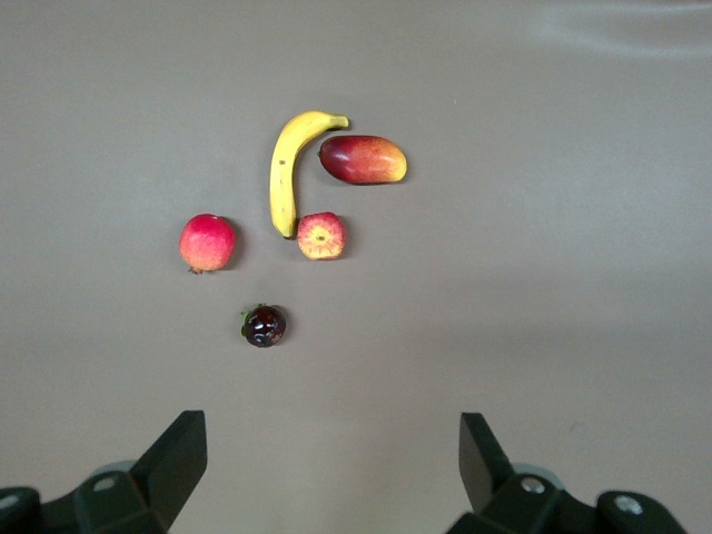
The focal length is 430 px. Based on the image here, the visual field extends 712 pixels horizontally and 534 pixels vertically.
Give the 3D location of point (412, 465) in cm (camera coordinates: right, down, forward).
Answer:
(8.3, 30.7, 68.1)

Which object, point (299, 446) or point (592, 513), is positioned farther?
point (299, 446)

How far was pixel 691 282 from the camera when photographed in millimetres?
643

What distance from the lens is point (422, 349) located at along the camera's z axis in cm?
66.1

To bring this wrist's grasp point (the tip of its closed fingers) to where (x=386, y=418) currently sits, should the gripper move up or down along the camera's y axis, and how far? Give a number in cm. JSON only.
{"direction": "down", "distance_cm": 16.8}

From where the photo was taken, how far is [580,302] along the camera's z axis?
649 millimetres

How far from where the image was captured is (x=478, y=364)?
66.2cm

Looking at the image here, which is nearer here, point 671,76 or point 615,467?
point 671,76

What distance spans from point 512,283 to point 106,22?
0.707 meters

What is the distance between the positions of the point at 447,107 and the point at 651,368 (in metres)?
0.505

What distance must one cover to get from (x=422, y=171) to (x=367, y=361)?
0.973 ft

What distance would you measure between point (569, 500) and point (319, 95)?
2.020 feet

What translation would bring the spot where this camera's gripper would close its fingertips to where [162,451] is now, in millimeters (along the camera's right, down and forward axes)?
(-45, -12, -43)

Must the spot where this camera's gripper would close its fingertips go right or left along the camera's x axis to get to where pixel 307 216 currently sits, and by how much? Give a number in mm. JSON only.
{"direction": "left", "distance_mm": 60}

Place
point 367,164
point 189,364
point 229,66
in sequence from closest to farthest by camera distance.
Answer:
point 367,164, point 229,66, point 189,364

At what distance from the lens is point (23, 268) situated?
65.7cm

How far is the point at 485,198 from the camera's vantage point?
0.636m

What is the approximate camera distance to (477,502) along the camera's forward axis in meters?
0.128

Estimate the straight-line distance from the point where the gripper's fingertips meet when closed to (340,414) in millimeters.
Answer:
535

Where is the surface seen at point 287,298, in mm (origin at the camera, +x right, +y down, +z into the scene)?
(-109, 41, 657)

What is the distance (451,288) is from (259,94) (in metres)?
0.402

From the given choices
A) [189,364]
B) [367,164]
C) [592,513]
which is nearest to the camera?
[592,513]

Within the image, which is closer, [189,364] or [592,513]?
[592,513]

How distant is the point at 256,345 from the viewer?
24.61 inches

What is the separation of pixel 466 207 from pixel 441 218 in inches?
1.62

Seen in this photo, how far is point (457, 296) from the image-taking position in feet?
2.139

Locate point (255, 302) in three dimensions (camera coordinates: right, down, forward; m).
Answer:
(-0.159, 0.046, 0.658)
